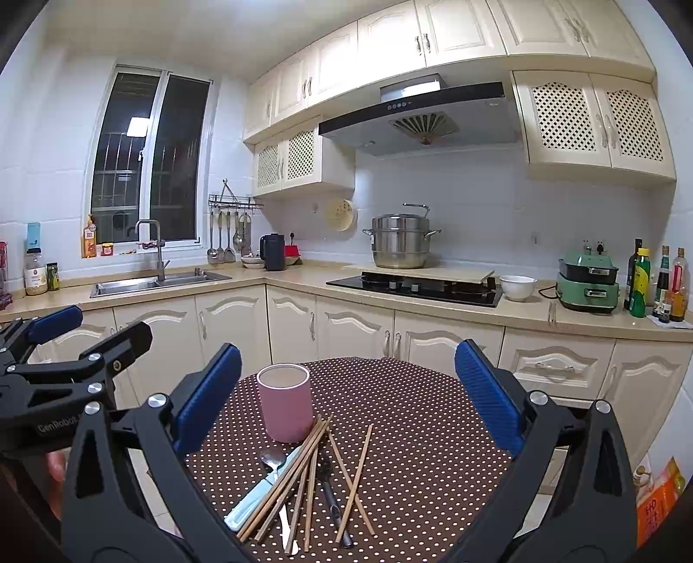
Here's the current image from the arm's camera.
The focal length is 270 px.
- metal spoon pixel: [273, 460]
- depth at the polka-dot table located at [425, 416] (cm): 40.9
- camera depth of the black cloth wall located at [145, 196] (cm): no black cloth wall in this image
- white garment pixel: not in frame
